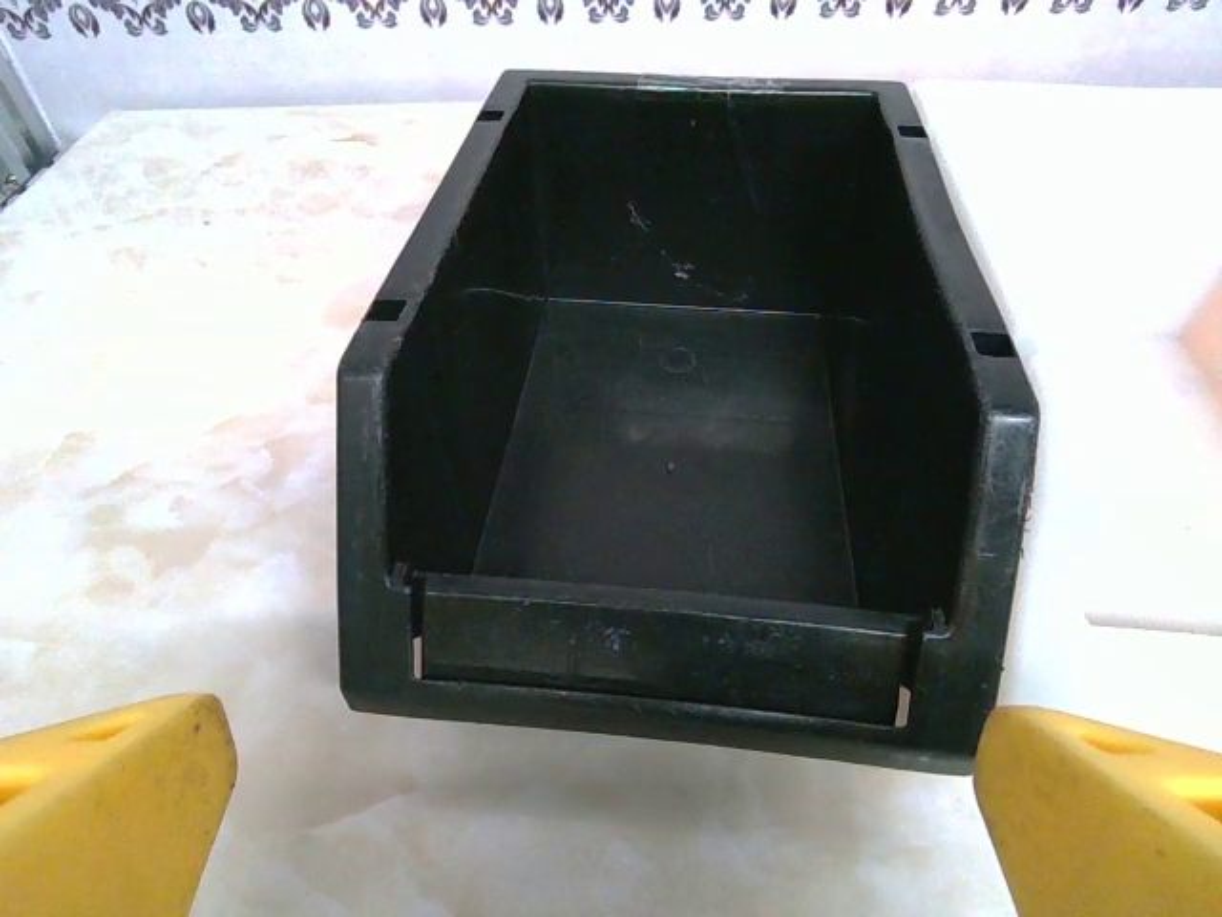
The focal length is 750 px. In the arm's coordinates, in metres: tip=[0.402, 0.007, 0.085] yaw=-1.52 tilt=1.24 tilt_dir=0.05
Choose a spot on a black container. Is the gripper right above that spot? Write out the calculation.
Black container: at (690, 402)
Where the gripper would land: (600, 904)
Gap right in the image ≈ 0.028 m
Gap up in the image ≈ 0.140 m
Image right, in the arm's axes = (cos(yaw), sin(yaw)) = (cos(-1.52), sin(-1.52)) = (0.051, -0.999)
Image up, in the arm's axes = (-sin(yaw), cos(yaw)) = (0.999, 0.051)
Move = gap right · image right + gap up · image up = 0.028 · (0.051, -0.999) + 0.140 · (0.999, 0.051) = (0.141, -0.021) m
Target = tip + move = (0.402, 0.007) + (0.141, -0.021) = (0.543, -0.014) m
Distance to move = √(0.141² + (-0.021)²) = 0.143 m
Lined up (within 0.02 m)? 0.143 ≥ 0.02, so no
